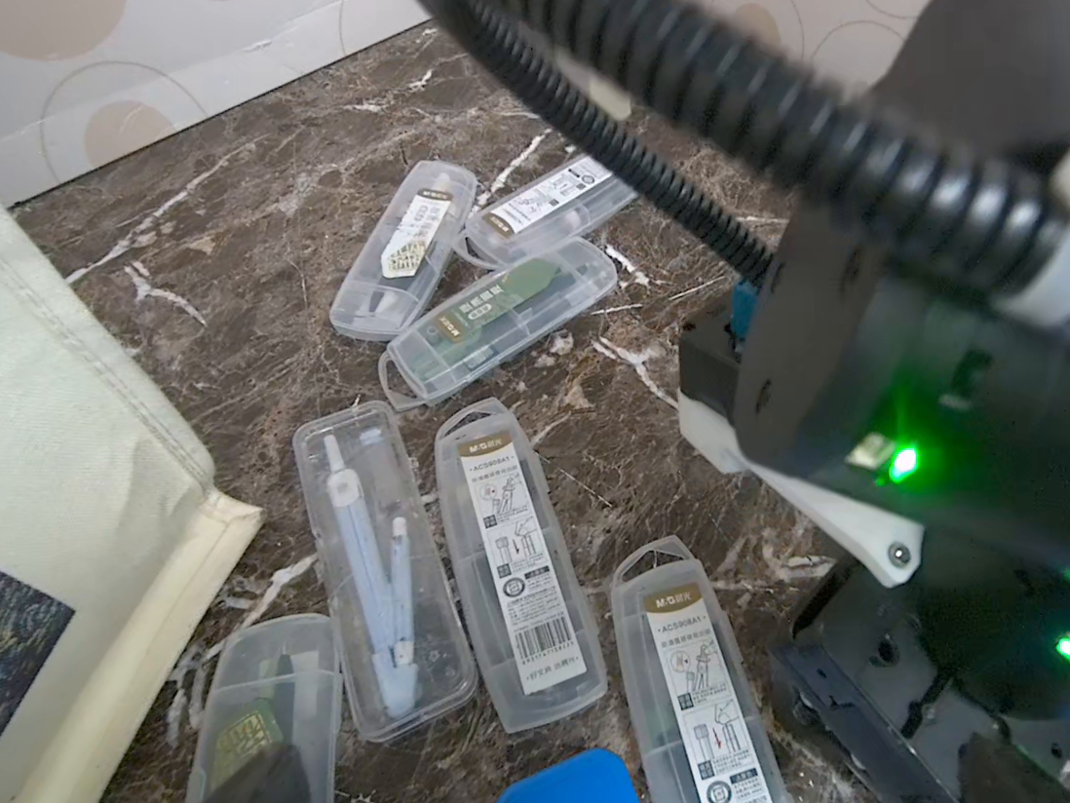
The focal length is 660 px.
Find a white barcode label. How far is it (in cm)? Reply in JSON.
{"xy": [547, 650], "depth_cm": 24.9}
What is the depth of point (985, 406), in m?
0.075
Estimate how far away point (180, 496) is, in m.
0.245
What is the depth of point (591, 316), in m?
0.370
